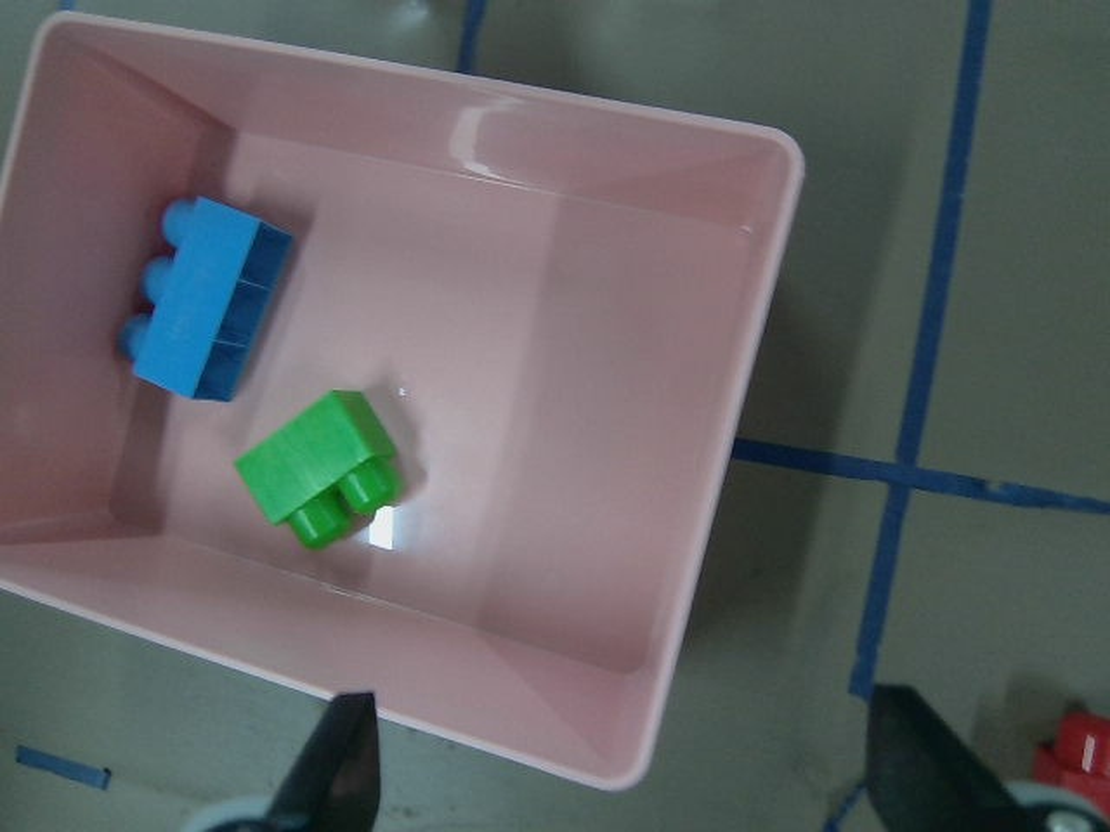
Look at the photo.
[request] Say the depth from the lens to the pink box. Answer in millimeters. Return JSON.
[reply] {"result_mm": 387}
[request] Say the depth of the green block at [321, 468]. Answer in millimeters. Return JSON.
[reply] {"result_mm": 369}
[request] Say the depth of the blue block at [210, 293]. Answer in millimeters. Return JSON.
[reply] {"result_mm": 380}
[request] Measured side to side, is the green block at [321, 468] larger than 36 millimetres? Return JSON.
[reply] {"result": true}
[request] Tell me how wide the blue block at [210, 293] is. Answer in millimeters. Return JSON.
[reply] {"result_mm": 62}
